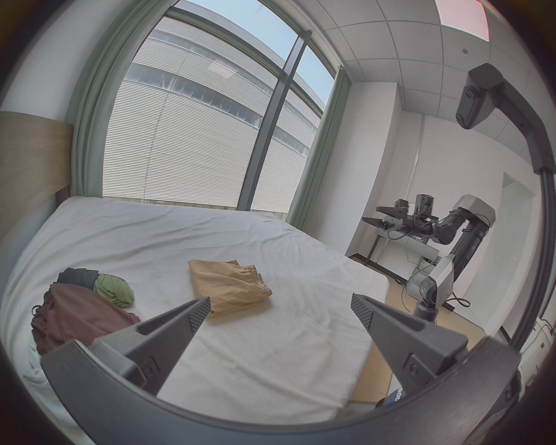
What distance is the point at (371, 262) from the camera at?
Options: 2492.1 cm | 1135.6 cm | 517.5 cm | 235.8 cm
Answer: 235.8 cm
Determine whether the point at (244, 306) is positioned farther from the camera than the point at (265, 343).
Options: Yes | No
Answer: Yes
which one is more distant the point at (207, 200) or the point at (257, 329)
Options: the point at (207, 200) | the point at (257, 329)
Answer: the point at (207, 200)
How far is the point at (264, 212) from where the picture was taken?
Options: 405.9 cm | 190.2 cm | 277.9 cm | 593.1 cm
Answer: 190.2 cm
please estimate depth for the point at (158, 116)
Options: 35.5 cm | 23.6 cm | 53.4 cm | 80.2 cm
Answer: 80.2 cm
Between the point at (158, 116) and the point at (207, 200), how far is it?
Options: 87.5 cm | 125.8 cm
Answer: 87.5 cm
